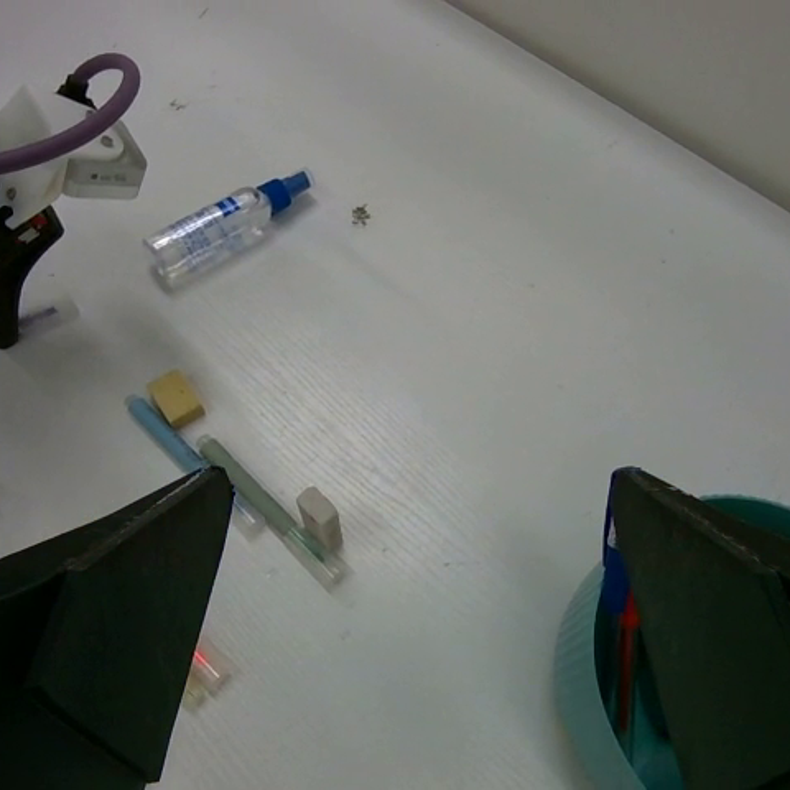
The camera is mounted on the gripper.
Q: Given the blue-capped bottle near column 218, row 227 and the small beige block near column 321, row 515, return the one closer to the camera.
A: The small beige block.
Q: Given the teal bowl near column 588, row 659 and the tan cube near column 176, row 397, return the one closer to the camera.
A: The teal bowl.
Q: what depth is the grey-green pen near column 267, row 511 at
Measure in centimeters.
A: Approx. 36.9 centimeters.
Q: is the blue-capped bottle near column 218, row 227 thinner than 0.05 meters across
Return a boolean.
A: True
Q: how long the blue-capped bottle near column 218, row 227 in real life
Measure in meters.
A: Approx. 0.132 meters.
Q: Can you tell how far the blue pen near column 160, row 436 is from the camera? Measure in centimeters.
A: Approx. 38.8 centimeters.
